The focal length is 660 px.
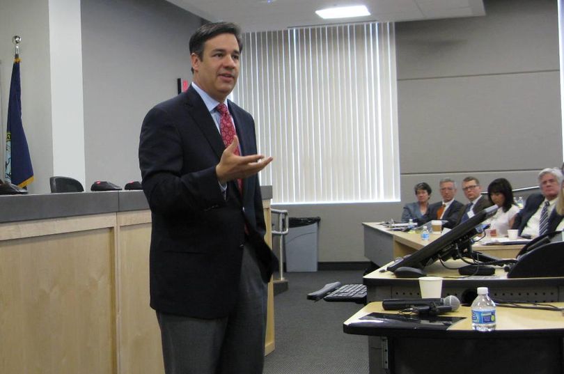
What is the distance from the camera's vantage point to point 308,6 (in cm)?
785

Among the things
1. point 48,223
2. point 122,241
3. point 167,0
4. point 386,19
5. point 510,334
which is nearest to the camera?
point 510,334

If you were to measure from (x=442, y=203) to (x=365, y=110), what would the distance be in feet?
7.27

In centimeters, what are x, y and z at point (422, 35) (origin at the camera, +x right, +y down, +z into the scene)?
(194, -210, 920)

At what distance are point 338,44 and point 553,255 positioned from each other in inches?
305

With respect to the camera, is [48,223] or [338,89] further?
[338,89]

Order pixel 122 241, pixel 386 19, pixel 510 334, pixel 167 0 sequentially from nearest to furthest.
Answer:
pixel 510 334 → pixel 122 241 → pixel 167 0 → pixel 386 19

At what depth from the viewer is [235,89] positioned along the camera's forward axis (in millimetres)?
9750

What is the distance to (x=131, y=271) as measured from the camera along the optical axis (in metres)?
2.76

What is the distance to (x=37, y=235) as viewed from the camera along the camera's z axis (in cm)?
217

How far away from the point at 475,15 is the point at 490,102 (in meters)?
1.17

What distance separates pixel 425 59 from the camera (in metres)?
9.20

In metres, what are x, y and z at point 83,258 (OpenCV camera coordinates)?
(-0.72, 0.26, 2.42)

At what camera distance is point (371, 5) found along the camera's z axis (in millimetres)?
8031

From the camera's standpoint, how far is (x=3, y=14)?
595 centimetres

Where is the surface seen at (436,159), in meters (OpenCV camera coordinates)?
(2.14, -0.38, 9.21)

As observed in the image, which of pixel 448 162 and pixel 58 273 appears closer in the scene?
pixel 58 273

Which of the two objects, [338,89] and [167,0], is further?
[338,89]

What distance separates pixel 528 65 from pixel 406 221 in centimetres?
288

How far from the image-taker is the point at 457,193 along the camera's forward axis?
9125 mm

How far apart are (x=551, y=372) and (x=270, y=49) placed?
8.24 meters

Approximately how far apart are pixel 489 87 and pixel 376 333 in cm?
799

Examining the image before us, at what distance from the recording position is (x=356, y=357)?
4434mm
